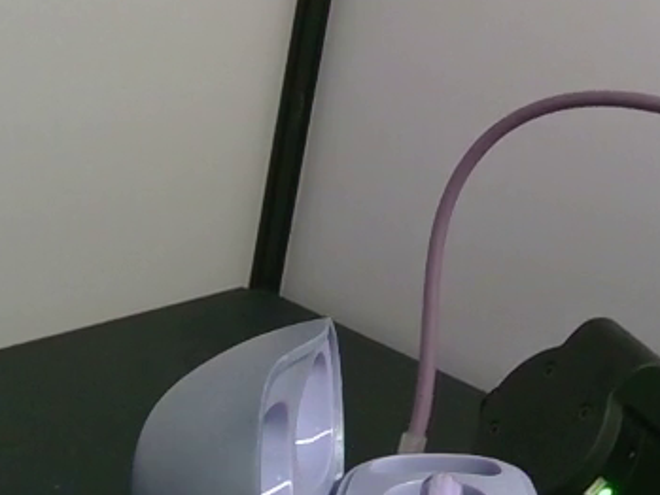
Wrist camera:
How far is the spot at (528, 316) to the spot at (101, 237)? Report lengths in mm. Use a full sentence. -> The vector from the spot at (528, 316) to the spot at (101, 237) has a length of 429 mm.
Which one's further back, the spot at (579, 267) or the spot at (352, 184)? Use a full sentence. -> Between the spot at (579, 267) and the spot at (352, 184), the object deeper in the scene is the spot at (352, 184).
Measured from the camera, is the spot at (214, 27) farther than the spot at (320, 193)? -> no
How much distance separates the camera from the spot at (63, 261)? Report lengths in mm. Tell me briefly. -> The spot at (63, 261) sits 803 mm from the camera.
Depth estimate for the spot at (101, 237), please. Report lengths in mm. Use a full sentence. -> The distance from the camera to the spot at (101, 237) is 827 mm.
